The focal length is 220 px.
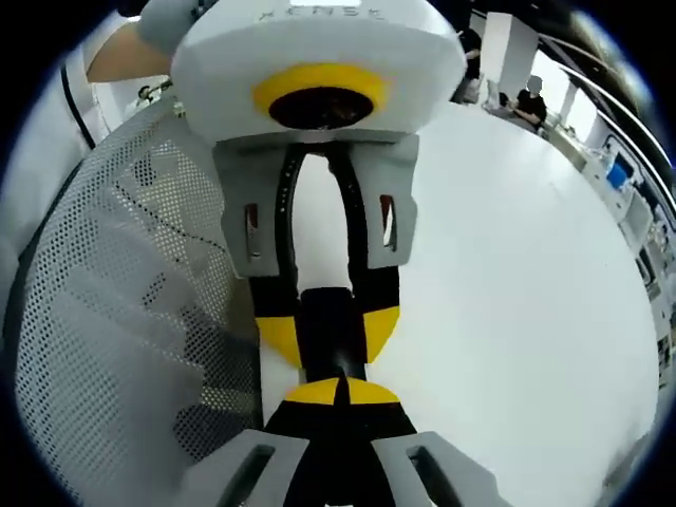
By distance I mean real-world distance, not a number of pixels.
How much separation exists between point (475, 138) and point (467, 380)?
1.562 ft

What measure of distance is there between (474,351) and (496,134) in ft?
1.950

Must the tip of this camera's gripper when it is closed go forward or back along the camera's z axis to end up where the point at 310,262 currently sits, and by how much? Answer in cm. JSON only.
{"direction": "forward", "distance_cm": 6.0}

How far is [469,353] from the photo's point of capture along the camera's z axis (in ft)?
0.477

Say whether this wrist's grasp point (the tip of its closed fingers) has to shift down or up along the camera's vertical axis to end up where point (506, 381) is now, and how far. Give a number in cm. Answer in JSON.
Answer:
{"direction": "down", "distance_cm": 3.7}

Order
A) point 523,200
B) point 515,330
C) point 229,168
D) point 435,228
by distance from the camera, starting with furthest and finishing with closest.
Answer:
point 523,200
point 435,228
point 515,330
point 229,168

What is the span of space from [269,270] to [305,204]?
5.43 inches

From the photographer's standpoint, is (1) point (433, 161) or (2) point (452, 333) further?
(1) point (433, 161)

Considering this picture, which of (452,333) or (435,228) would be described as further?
(435,228)

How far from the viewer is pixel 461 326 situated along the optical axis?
0.515 feet

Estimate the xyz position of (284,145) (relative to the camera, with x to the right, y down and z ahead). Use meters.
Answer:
(-0.022, -0.051, 0.079)

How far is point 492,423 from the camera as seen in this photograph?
0.112 m

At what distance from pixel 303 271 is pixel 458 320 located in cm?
13.5

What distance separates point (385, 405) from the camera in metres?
0.077

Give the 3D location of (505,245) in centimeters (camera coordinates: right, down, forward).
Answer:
(18.9, -2.8, 20.2)

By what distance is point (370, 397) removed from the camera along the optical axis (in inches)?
3.28

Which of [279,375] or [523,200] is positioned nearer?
[279,375]

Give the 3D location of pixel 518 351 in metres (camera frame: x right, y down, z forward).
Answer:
(0.159, 0.072, 0.141)

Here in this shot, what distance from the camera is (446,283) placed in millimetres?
177

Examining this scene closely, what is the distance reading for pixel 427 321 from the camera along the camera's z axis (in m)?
0.160

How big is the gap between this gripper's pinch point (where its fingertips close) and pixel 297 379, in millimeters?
46

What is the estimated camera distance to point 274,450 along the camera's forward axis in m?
0.048

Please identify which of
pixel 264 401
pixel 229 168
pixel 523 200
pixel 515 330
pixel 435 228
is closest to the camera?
pixel 229 168

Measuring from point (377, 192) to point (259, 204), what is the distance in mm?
53

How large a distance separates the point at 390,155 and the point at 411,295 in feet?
0.383

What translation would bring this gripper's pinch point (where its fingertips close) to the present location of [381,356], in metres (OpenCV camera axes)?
(0.019, 0.006, 0.020)

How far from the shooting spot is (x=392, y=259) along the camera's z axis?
0.356ft
